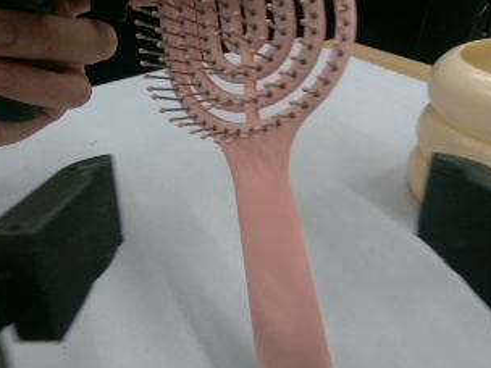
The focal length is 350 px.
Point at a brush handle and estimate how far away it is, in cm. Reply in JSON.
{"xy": [291, 347], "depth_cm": 12.8}
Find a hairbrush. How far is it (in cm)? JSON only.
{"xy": [236, 37], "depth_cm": 13.1}
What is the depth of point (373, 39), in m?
1.250
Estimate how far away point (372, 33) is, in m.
1.235
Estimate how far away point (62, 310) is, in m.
0.067
